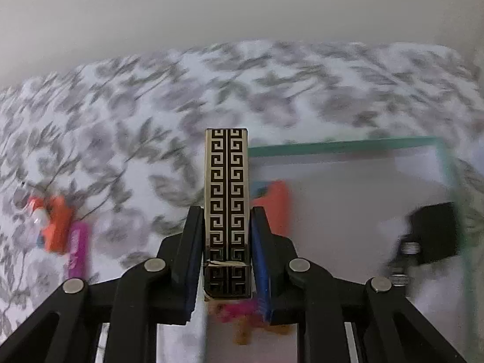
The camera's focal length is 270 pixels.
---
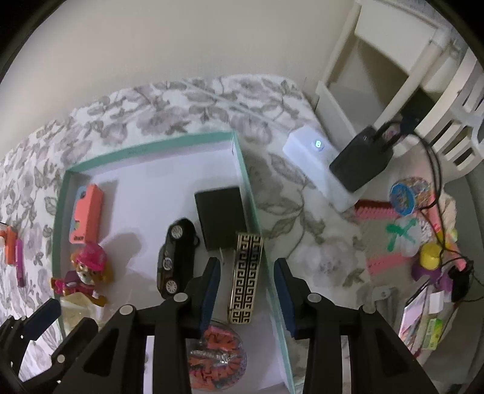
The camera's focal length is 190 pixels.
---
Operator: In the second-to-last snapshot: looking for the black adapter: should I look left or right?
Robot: right
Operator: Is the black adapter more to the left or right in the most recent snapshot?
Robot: right
